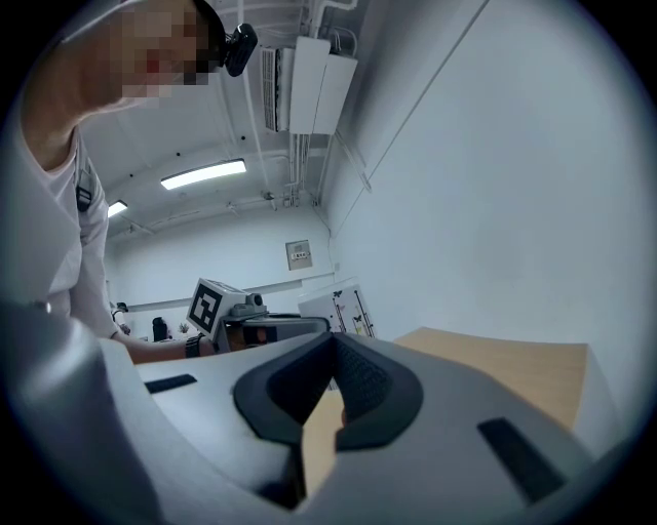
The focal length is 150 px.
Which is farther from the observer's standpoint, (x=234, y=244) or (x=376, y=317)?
(x=234, y=244)

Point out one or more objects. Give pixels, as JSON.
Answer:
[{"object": "table", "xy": [513, 359]}]

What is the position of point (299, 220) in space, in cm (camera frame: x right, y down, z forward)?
(-63.3, -76.4, 292.9)

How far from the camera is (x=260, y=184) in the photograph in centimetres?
244.0

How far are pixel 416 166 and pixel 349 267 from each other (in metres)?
1.639

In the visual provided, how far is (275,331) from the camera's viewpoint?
0.174 meters

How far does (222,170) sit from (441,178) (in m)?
2.123

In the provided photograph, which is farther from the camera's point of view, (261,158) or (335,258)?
(335,258)

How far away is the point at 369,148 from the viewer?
4.122ft

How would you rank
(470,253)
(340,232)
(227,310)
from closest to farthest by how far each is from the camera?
(227,310), (470,253), (340,232)

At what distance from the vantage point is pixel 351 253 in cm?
209.9

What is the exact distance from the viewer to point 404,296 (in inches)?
46.51

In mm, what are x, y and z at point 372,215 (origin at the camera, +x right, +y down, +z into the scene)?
(388, -429, 1442)

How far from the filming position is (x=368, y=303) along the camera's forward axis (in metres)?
1.877

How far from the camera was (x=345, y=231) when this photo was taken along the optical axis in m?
2.176

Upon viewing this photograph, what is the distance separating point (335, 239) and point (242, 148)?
2.015 m

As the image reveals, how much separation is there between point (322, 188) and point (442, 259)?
7.634 feet

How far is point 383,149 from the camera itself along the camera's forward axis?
3.429ft
